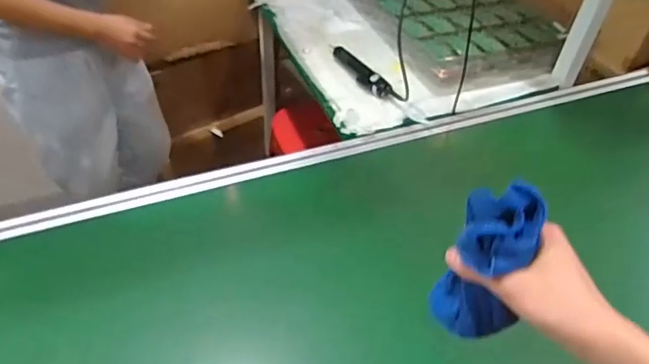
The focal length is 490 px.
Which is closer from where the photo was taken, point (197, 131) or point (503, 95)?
point (503, 95)

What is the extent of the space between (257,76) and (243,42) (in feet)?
0.500

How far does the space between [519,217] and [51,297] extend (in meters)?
0.725

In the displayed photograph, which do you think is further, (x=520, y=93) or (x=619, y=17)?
(x=619, y=17)

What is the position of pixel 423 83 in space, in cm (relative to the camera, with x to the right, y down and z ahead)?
(22.4, -22.4, 111.7)

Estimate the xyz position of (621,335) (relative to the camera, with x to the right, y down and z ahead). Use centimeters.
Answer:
(19.7, 10.1, 32.5)

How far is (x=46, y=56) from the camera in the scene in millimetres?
1028

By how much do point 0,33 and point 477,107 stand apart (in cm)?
100.4

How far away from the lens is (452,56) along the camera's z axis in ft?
3.708

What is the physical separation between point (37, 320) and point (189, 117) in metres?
1.058

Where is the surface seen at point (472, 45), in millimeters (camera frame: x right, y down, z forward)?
(346, -319, 1149)

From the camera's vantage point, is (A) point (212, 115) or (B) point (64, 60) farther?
(A) point (212, 115)

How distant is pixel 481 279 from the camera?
374 mm

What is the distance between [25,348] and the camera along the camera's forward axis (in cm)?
74.2

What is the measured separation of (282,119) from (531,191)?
3.979 ft

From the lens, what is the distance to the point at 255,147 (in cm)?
189.5

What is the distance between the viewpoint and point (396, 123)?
1.041 meters

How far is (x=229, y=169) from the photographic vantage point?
101.9 cm

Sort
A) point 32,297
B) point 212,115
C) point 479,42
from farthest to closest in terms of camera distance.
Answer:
point 212,115 > point 479,42 > point 32,297

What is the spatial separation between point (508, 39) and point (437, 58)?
7.68 inches

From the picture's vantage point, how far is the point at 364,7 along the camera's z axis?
1.321 metres

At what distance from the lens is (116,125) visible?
1257mm

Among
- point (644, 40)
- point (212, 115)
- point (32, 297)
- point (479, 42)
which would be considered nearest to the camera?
point (32, 297)
